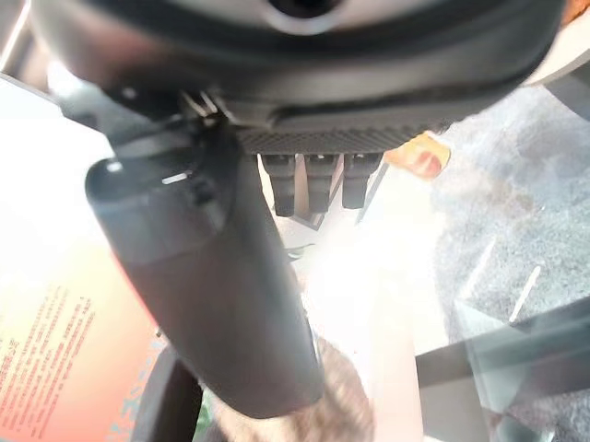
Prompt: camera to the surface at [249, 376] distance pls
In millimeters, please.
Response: In this image, the depth of the surface at [249, 376] is roughly 82mm.

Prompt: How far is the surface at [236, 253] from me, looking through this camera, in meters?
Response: The distance between the lens and the surface at [236, 253] is 0.061m.

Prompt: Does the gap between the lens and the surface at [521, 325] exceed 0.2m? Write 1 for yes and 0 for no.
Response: 1

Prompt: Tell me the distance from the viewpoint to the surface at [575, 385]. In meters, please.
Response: Relative to the camera, the surface at [575, 385] sits at a depth of 0.188m.

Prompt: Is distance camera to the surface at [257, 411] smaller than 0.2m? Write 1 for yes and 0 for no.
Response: 1

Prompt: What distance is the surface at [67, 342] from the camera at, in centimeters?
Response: The z-distance from the camera to the surface at [67, 342] is 76.8cm.

